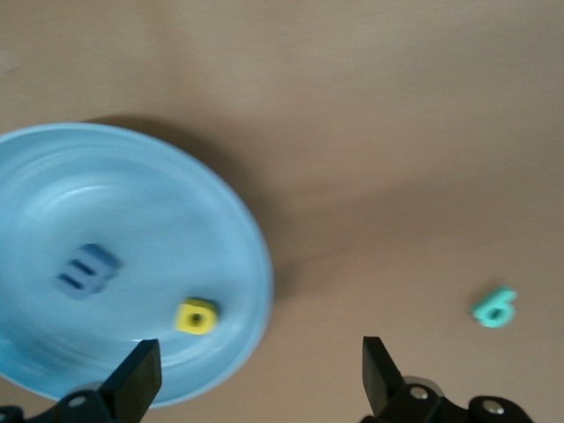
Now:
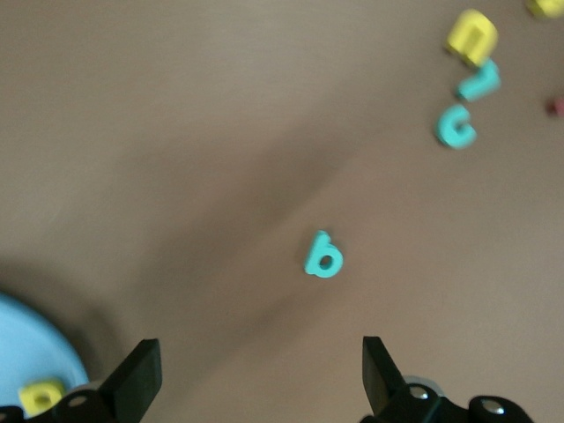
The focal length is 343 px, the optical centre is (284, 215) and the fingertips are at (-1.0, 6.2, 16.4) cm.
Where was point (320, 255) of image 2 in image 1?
[492, 307]
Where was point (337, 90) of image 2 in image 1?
out of view
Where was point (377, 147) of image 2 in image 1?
out of view
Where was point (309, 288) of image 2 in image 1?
[470, 331]
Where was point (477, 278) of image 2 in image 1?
out of view
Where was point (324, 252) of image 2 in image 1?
[498, 306]
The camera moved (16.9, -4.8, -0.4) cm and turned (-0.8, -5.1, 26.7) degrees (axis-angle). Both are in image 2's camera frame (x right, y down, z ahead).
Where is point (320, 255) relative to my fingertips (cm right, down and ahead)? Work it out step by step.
Match in image 1: (492, 307)
Lens distortion: small
With the camera's turn undone = (492, 307) rotated by (0.8, 5.1, -26.7) degrees = (555, 191)
Disparity in x = 555 - 320 = 235 px
Pixels from centre = 555 - 284 = 271 px
Depth = (focal length * move right - pixels from centre * move ahead) / disparity = (343 * 16.9 - 271 * (-0.4)) / 235 = (5796.7 - (-108.4)) / 235 = 5905.1 / 235 = 25.1 cm
Right of the camera = (x - centre x) * depth / focal length = (320 - 284) * 25.1 / 343 = 2.6 cm
Down from the camera = (y - centre y) * depth / focal length = (255 - 215) * 25.1 / 343 = 2.9 cm
Offset = (right, down, depth) - fingertips = (2.6, 2.9, 25.1) - (-1.0, 6.2, 16.4) = (3.6, -3.3, 8.7) cm
If I closed now, would that point be between the fingertips? no
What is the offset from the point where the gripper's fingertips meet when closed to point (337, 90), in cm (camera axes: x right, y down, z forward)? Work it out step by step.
Match in image 1: out of view, so can't triangulate
Depth: about 21.4 cm
Right of the camera = (x - centre x) * depth / focal length = (337 - 284) * 21.4 / 343 = 3.3 cm
Down from the camera = (y - centre y) * depth / focal length = (90 - 215) * 21.4 / 343 = -7.8 cm
Offset = (right, down, depth) - fingertips = (3.3, -7.8, 21.4) - (-1.0, 6.2, 16.4) = (4.3, -14.0, 5.0) cm
If I closed now, would that point be between the fingertips? no
